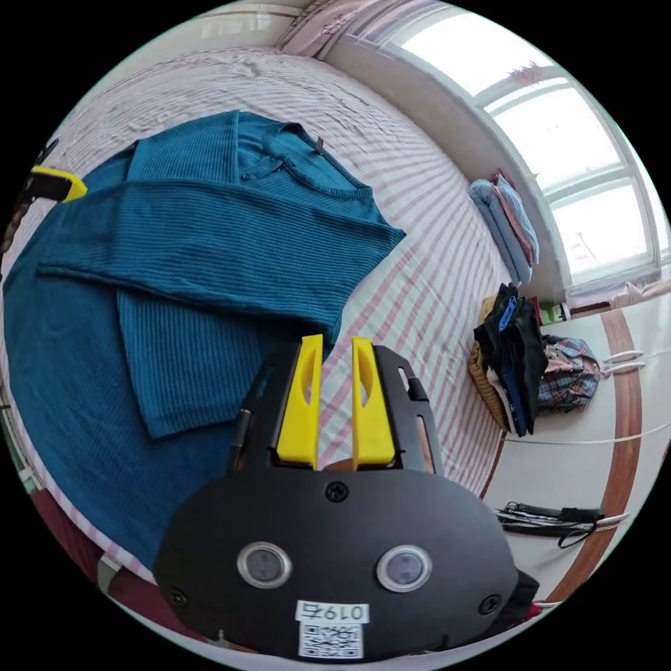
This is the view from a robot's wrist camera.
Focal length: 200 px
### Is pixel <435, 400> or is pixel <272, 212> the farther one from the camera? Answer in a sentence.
The farther one is pixel <435, 400>.

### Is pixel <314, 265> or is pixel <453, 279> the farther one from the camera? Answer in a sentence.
The farther one is pixel <453, 279>.

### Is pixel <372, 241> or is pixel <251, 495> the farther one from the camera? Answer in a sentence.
The farther one is pixel <372, 241>.

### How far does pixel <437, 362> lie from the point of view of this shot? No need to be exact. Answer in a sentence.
Pixel <437, 362> sits about 0.33m away.

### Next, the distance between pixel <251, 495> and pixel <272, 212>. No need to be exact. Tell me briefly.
Close to 0.27m.

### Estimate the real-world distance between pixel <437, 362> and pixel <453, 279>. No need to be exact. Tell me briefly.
~0.23m

